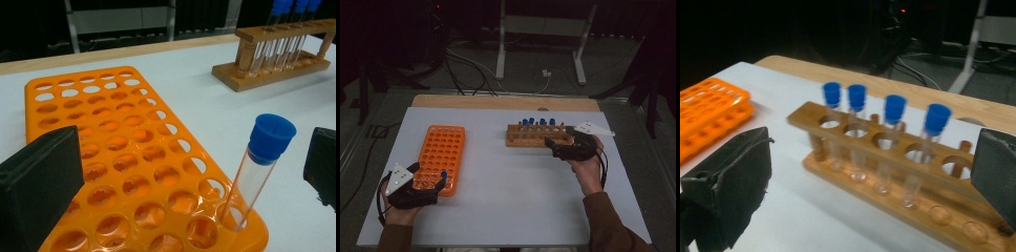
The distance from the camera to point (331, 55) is 50.2 centimeters.
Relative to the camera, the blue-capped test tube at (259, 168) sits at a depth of 10.3 centimeters.
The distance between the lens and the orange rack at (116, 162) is 16.9 centimeters.
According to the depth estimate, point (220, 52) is 47.8 centimeters from the camera.
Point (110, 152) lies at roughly 17.4 centimeters from the camera.
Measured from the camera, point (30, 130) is 18.6 centimeters away.
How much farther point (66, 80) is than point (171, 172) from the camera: 9.3 centimeters.
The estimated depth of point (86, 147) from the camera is 17.8 centimeters.
